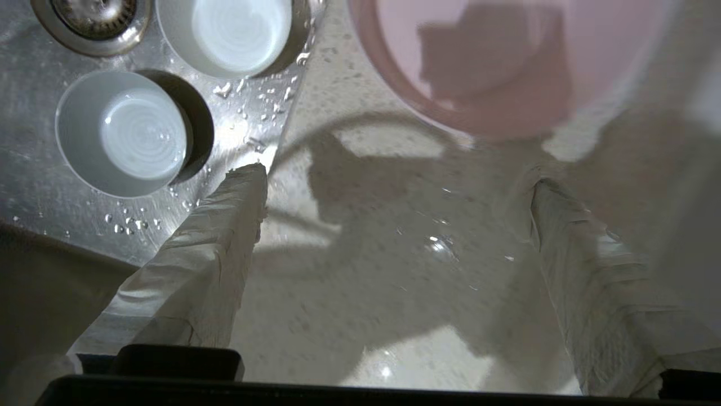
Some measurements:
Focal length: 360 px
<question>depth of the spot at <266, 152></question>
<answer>Around 0.397 m.</answer>
